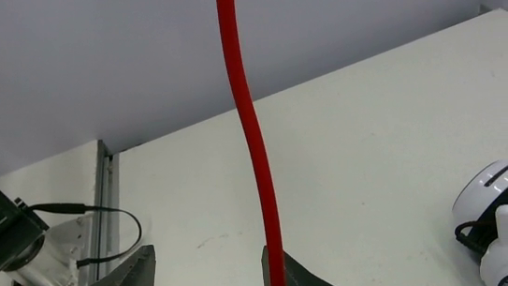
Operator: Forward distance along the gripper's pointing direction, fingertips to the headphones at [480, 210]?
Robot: Approximately 11 cm.
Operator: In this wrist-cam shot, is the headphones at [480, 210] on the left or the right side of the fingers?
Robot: My answer: right.
